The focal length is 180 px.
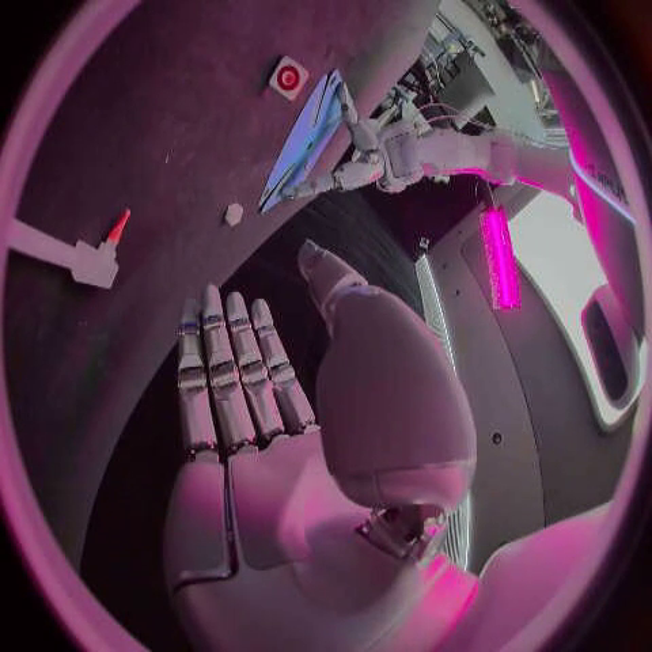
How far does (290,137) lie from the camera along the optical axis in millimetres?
193

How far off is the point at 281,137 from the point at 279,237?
917mm

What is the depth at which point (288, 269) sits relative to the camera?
0.979 meters

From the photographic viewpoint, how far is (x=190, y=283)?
194 millimetres

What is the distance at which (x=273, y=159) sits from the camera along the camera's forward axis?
0.198 metres

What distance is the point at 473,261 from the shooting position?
5.288ft

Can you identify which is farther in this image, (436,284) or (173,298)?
(436,284)

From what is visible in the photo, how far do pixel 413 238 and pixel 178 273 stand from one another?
2.913m

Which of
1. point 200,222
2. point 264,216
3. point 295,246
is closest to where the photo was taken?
point 200,222

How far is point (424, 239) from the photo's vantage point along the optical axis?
7.739ft

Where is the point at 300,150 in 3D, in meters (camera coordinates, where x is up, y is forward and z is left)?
(0.233, 0.251, 0.034)

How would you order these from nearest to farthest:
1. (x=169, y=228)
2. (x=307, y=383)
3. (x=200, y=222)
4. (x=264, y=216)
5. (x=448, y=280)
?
(x=169, y=228), (x=200, y=222), (x=264, y=216), (x=307, y=383), (x=448, y=280)

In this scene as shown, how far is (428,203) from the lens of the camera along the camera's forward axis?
6.897 ft

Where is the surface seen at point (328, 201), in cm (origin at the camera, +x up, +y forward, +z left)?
(95.8, 162.1, -6.5)

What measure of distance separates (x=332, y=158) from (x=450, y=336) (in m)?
1.740

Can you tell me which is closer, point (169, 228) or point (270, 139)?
point (169, 228)

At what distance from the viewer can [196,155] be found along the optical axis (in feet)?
0.294

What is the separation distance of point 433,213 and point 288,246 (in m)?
2.283

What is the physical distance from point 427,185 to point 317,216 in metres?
1.806

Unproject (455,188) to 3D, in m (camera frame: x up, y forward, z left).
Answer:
(1.503, 1.836, -1.839)

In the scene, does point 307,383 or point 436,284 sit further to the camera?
point 436,284

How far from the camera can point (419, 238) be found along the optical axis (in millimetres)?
2392

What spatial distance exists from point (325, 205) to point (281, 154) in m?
1.517
